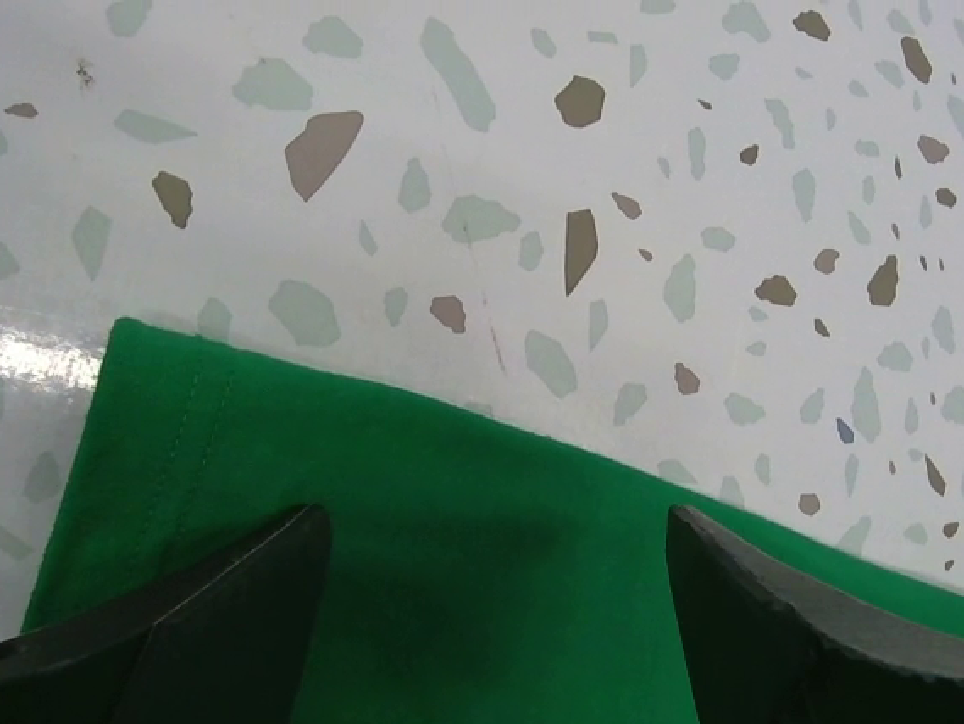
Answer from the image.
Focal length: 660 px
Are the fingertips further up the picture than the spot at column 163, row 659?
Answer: yes
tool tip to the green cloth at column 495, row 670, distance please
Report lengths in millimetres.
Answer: 47
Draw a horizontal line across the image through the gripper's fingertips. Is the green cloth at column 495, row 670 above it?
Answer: no
